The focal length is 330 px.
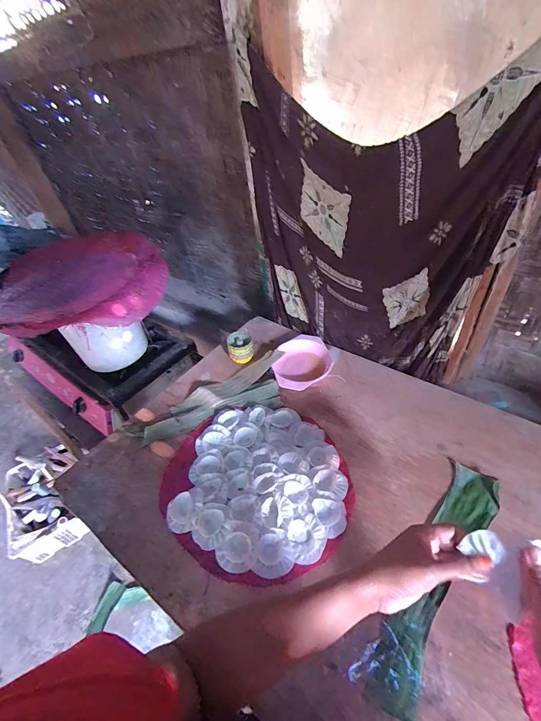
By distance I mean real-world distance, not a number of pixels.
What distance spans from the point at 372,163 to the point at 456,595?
2.247 ft

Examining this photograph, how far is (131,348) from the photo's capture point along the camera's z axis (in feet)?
3.260

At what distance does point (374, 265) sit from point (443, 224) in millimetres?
152

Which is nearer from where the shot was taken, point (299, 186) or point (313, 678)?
point (313, 678)

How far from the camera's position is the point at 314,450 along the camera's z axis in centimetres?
64.7

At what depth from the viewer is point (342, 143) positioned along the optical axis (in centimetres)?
58.0

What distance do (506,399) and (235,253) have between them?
2.976 feet

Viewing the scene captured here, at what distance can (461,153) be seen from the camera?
1.631ft

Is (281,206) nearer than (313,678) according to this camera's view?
No

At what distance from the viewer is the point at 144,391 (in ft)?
3.172

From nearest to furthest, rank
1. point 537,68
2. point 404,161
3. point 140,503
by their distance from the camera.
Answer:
point 537,68 < point 404,161 < point 140,503

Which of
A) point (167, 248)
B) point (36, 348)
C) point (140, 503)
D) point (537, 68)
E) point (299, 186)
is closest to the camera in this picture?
point (537, 68)

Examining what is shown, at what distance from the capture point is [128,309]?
0.788m

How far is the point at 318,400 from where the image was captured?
75.4 centimetres

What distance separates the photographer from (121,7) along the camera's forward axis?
0.773 m

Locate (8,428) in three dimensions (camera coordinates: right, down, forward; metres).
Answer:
(-1.686, 0.438, 2.144)

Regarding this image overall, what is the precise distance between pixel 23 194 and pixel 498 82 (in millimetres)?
2352

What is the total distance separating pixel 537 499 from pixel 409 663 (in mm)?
332

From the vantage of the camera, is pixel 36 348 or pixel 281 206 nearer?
pixel 281 206

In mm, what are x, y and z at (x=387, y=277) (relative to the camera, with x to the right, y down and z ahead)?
(246, -173, 698)

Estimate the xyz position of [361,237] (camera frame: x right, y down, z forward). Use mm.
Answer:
(184, -251, 678)

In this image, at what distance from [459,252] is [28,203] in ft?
7.871

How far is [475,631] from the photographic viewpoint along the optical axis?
0.442 m
